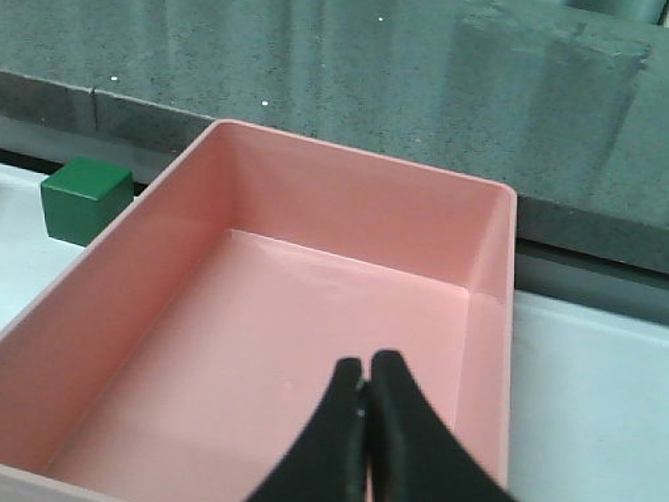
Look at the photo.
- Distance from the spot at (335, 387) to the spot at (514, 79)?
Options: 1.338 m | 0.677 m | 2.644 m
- 0.677 m
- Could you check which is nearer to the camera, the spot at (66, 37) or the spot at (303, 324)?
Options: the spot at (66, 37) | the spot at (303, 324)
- the spot at (303, 324)
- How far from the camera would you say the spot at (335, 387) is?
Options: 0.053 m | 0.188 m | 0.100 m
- 0.100 m
